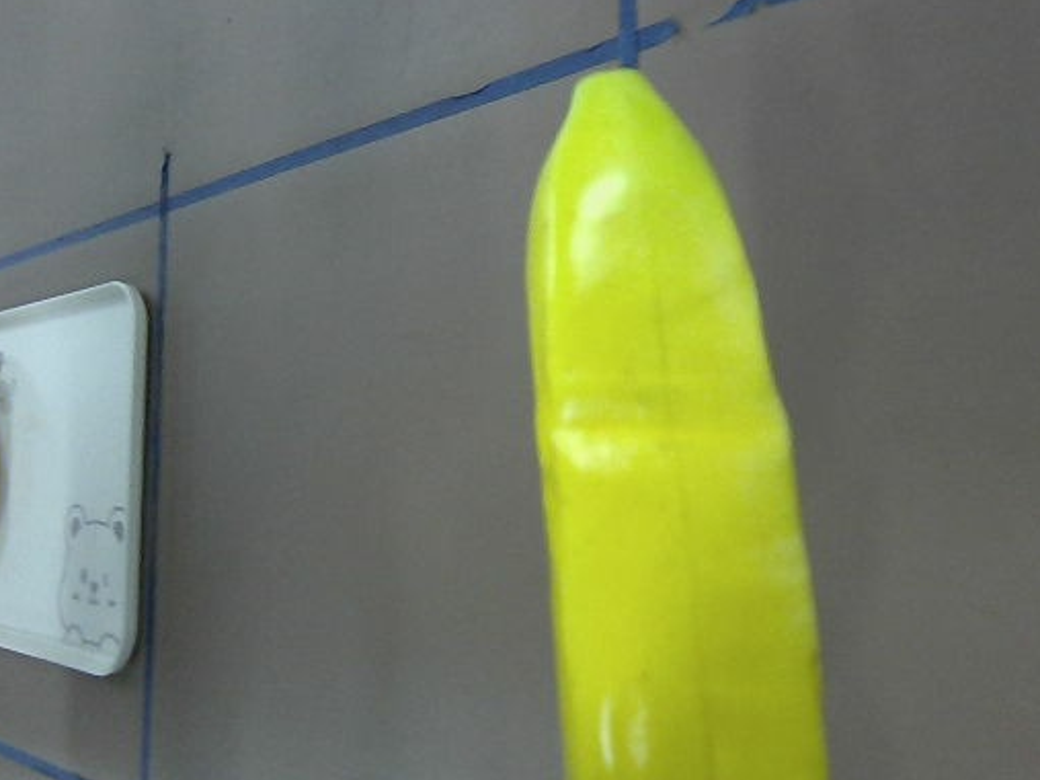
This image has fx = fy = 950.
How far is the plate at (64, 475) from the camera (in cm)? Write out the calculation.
True span ≈ 27.4 cm
Edge pixels: (48, 300), (48, 661)
Span in the image = 661 − 300 = 361 px
Depth = focal length × true span ÷ span in the image = 950 × 27.4 ÷ 361 = 72.1 cm
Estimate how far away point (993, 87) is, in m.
0.31
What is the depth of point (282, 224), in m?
0.56
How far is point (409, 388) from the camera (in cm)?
48.1
